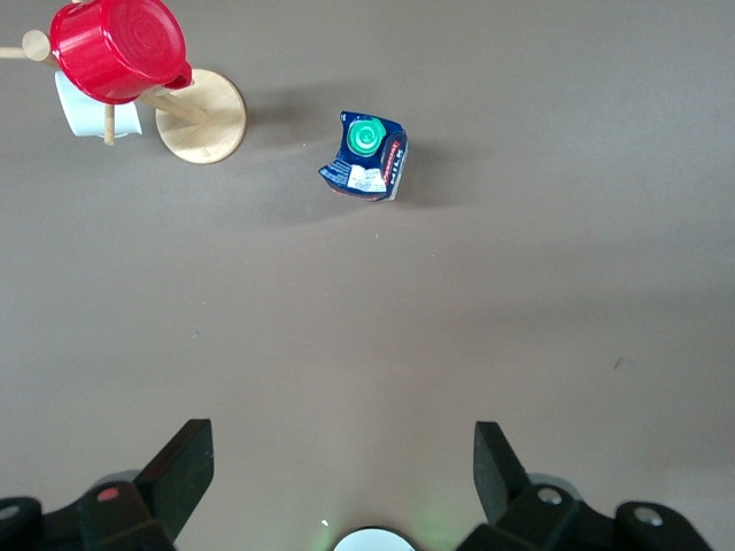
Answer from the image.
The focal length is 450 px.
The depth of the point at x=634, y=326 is 24.7 in.
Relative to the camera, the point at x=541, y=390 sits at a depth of 25.7 in.
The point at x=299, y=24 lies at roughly 23.0 in from the camera.
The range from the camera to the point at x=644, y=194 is 23.5 in.
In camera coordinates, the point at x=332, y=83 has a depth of 23.4 in.
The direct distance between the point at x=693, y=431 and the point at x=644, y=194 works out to 14.1 in.
